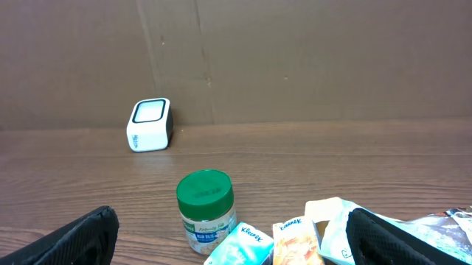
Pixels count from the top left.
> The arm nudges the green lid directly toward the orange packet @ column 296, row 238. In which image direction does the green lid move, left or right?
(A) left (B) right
(B)
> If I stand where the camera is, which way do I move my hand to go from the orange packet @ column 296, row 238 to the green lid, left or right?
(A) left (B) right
(A)
